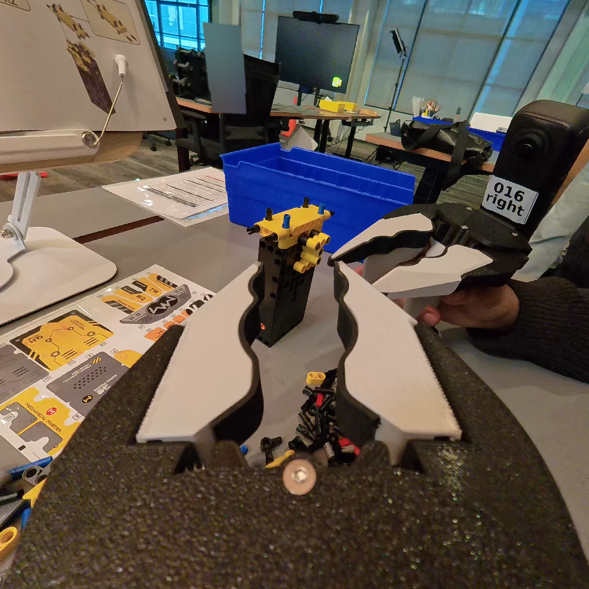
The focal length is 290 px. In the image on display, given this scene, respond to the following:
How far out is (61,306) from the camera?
0.279m

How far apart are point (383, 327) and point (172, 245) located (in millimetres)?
372

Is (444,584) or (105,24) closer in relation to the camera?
(444,584)

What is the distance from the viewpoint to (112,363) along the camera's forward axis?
9.25 inches

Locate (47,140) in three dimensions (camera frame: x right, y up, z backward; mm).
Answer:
(-177, 111, -212)

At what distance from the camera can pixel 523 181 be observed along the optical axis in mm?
206

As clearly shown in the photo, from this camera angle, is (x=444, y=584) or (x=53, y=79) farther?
(x=53, y=79)

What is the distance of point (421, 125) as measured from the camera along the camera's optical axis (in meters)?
1.351

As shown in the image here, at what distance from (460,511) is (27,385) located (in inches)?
10.83

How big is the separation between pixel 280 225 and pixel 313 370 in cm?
13.2

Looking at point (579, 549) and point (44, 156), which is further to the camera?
point (44, 156)

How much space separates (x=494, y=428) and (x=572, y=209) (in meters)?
1.440

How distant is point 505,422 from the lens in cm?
6.4

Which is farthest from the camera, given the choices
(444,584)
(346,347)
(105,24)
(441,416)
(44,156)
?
(105,24)

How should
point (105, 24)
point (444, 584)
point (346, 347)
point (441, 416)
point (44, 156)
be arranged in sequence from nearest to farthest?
point (444, 584) < point (441, 416) < point (346, 347) < point (44, 156) < point (105, 24)

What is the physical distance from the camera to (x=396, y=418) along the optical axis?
0.065m

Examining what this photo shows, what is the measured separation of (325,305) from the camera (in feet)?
1.116

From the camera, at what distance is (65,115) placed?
0.228 m

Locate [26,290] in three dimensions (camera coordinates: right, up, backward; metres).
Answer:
(-0.256, 0.003, -0.283)

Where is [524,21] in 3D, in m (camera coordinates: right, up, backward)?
(3.878, 4.576, -4.699)

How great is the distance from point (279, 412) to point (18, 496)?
0.485 feet

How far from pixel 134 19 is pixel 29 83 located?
0.134 m

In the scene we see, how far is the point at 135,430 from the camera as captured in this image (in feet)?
0.211
